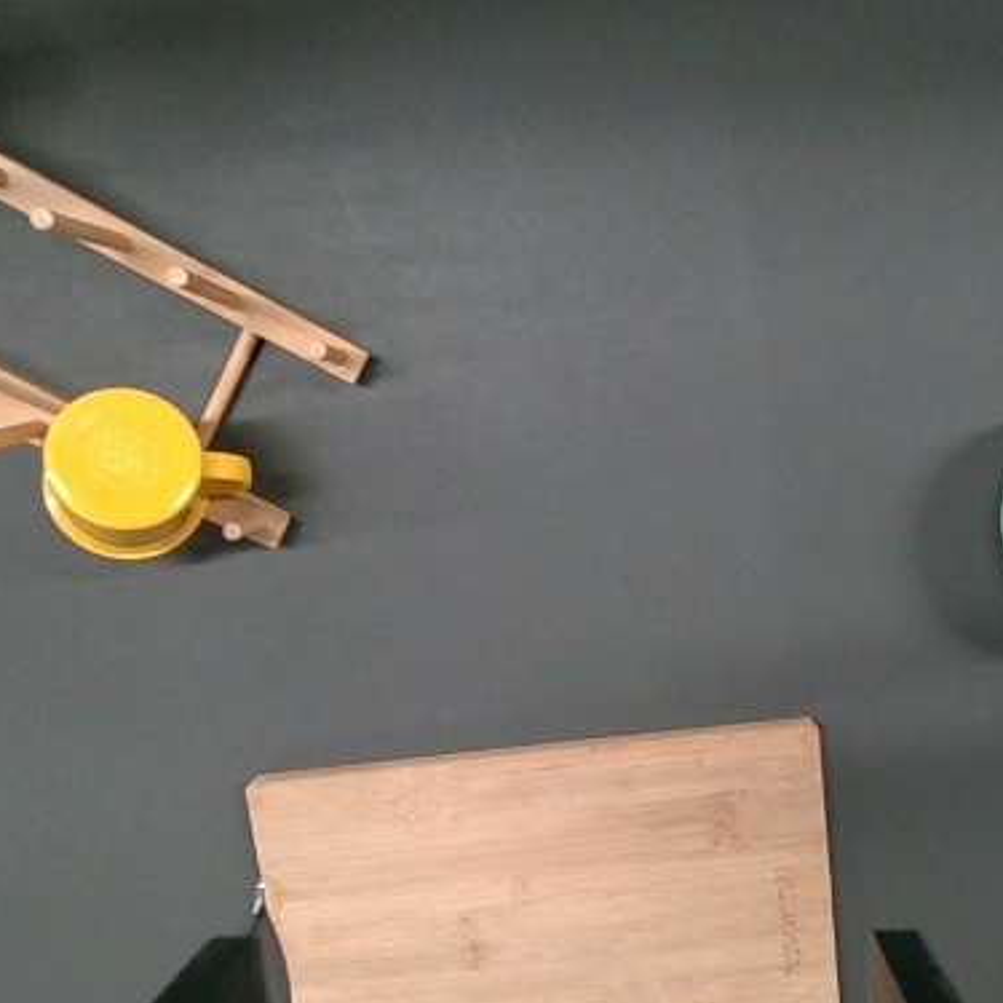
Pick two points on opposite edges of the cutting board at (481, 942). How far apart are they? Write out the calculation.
Physical size ~ 32.5 cm
Edge pixels: (287, 963), (830, 906)
Size in the image = sqrt((830 - 287)**2 + (963 - 906)**2) = 546 px
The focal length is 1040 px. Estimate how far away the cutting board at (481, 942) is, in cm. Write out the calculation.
Distance = focal length * physical size / size in the image = 1040 * 32.5 / 546 = 61.9 cm
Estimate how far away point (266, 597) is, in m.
0.59
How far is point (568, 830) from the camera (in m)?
0.60
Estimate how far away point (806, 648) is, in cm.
60.0
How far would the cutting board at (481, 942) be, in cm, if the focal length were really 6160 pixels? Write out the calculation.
Distance = focal length * physical size / size in the image = 6160 * 32.5 / 546 = 366.7 cm
